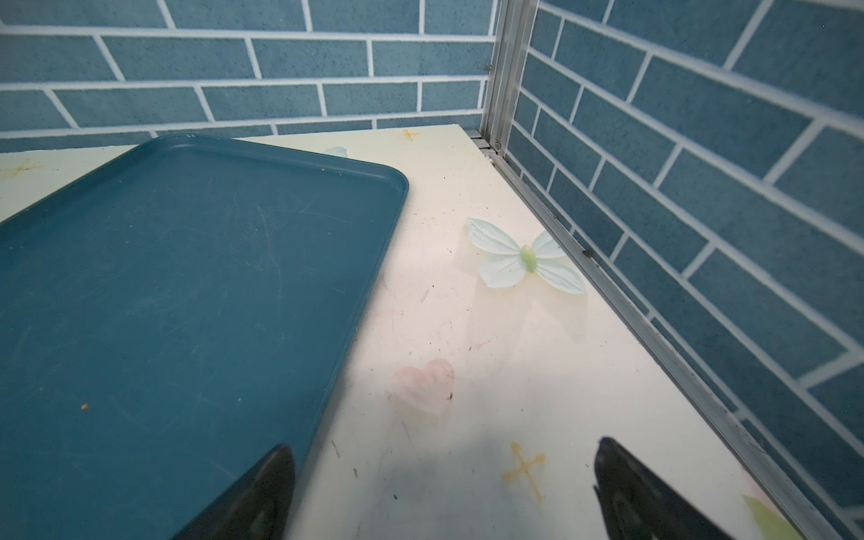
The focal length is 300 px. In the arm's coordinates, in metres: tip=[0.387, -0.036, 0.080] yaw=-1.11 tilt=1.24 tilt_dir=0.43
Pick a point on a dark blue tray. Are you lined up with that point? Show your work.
Dark blue tray: pixel (187, 274)
Spot straight below the gripper: (427, 507)
Gap right in the picture ≈ -0.169 m
Gap up in the picture ≈ 0.123 m
Picture right, in the arm's axes = (cos(yaw), sin(yaw)) = (cos(-1.11), sin(-1.11)) = (0.445, -0.896)
Picture up, in the arm's axes = (-sin(yaw), cos(yaw)) = (0.896, 0.445)
Move = gap right × picture right + gap up × picture up = -0.169 × (0.445, -0.896) + 0.123 × (0.896, 0.445) = (0.035, 0.206) m
Target = tip + move = (0.387, -0.036) + (0.035, 0.206) = (0.422, 0.170) m
Distance to move = √(0.035² + 0.206²) = 0.209 m
Lined up (within 0.02 m)? 0.209 ≥ 0.02, so no
